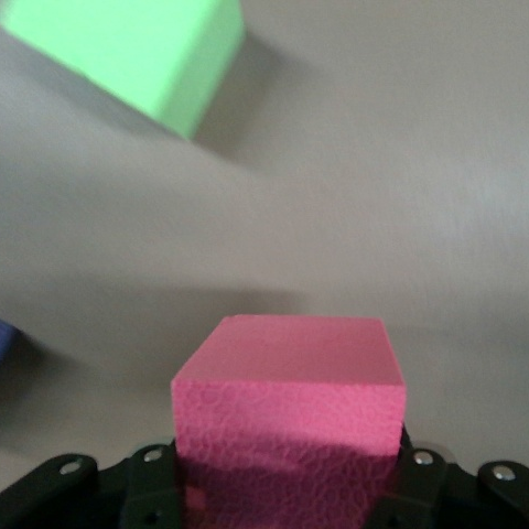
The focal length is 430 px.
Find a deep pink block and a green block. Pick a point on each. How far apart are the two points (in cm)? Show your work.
Deep pink block: at (290, 402), depth ≈ 10.6 cm
Green block: at (160, 54), depth ≈ 15.1 cm
Difference across the image ≈ 12.1 cm
Depth difference = 15.1 − 10.6 = 4.5 cm
Total distance = √(difference across the image² + depth difference²) = √(12.1² + 4.5²) = 12.9 cm
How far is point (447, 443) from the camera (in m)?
0.253
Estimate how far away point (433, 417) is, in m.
0.249
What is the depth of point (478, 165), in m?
0.229
